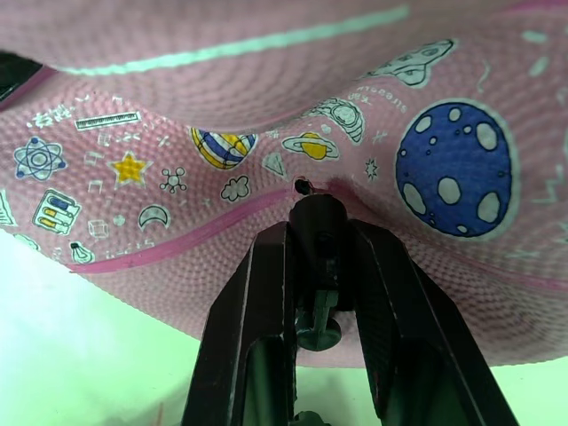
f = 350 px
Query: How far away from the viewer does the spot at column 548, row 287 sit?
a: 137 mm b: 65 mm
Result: b
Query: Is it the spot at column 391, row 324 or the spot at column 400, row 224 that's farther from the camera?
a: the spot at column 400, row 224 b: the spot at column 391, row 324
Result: a
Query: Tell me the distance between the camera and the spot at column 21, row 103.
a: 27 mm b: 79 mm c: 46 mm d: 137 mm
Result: b
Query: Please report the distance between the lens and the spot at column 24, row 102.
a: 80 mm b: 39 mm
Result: a
